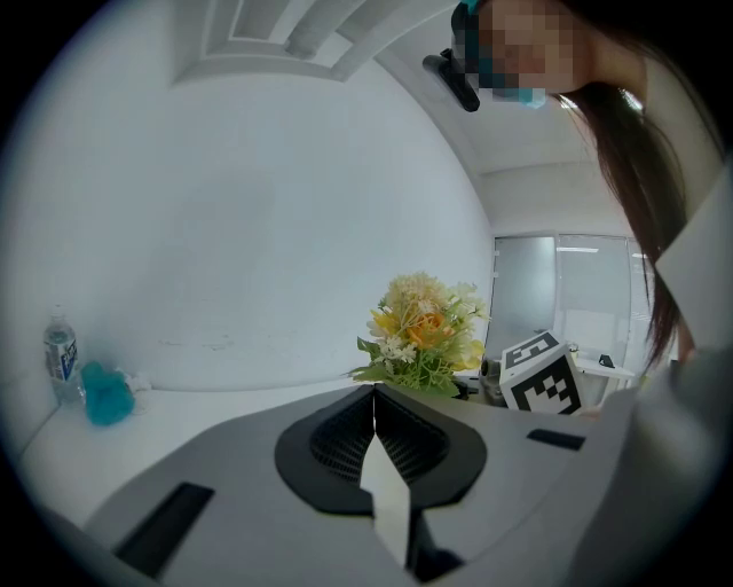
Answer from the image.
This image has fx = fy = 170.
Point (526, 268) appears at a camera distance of 178.7 cm.
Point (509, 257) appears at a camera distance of 194.2 cm.
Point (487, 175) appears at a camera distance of 200.9 cm.
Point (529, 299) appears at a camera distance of 174.7 cm.
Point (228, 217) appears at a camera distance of 33.2 cm.
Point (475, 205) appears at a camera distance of 153.4 cm.
